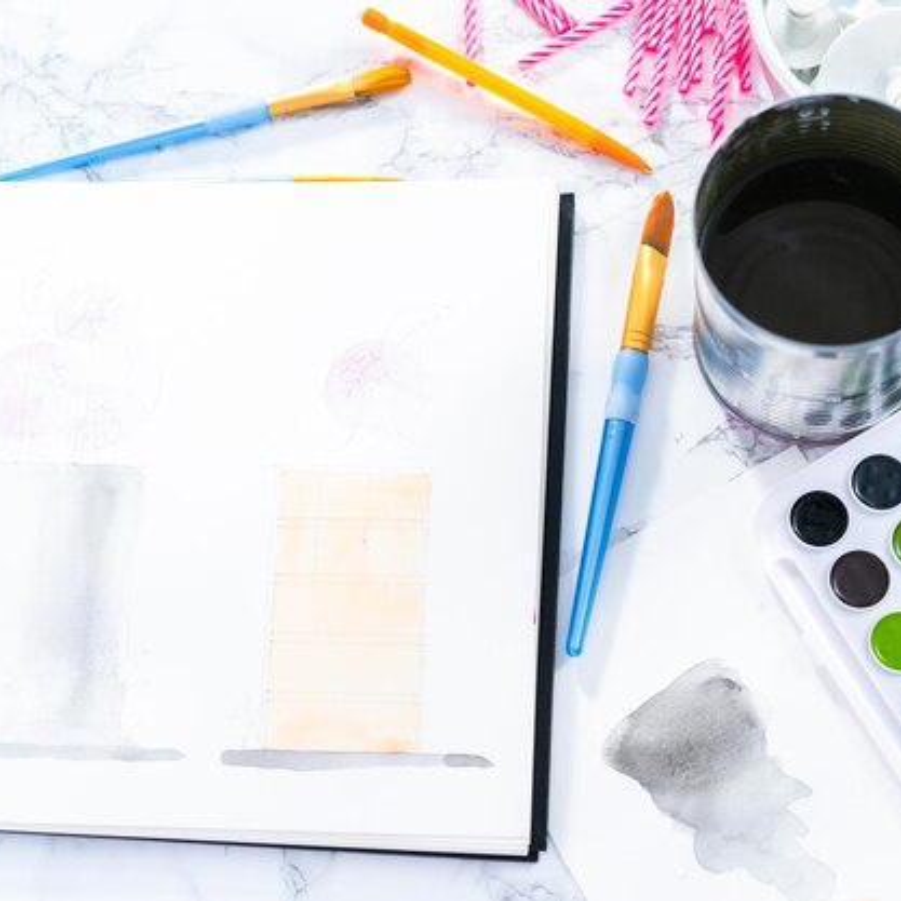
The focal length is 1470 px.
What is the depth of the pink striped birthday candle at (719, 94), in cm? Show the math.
Opposite edges: (726, 33), (714, 142)
True span ≈ 5.6 cm
Span in the image = √((726 − 714)² + (142 − 33)²) = 110 px
Depth = focal length × true span ÷ span in the image = 1470 × 5.6 ÷ 110 = 74.8 cm
